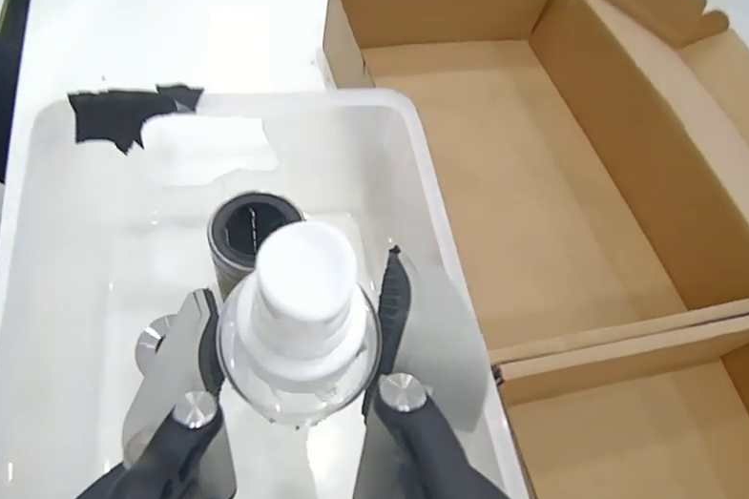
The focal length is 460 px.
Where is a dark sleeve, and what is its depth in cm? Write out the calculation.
Position in the image: (241, 233)
Edge pixels: (214, 262), (277, 196)
Apparent size = √((277 − 214)² + (262 − 196)²) = 91 px
Actual size ≈ 4.9 cm
Depth = focal length × actual size / apparent size = 460 × 4.9 / 91 = 24.8 cm
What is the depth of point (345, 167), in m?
0.287
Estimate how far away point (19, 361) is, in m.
0.177
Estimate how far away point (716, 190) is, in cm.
28.2
